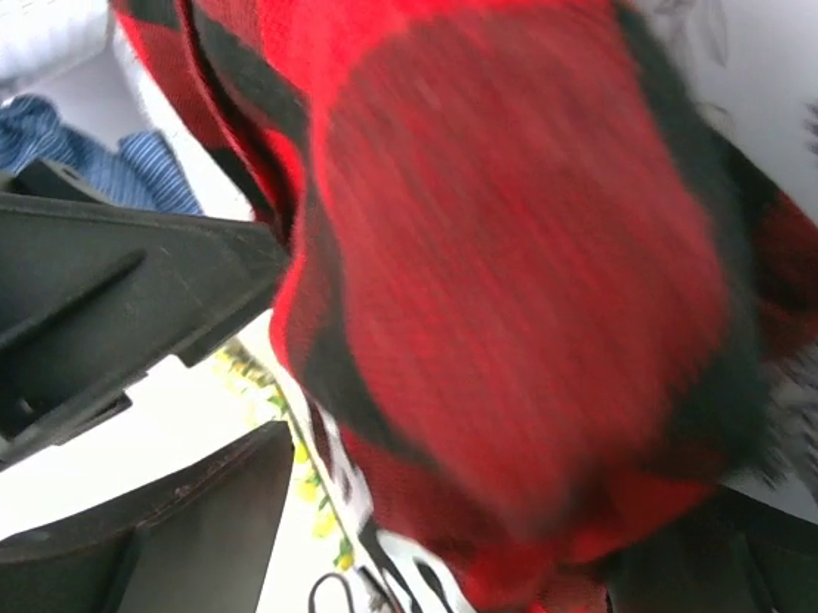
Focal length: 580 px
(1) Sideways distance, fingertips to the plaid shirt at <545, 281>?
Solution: 1.4 centimeters to the right.
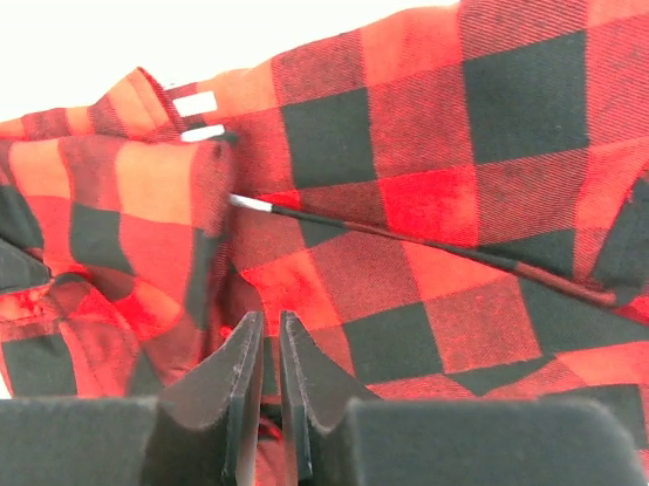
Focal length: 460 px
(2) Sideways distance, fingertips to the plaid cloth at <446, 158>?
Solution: 6.5 centimeters to the right.
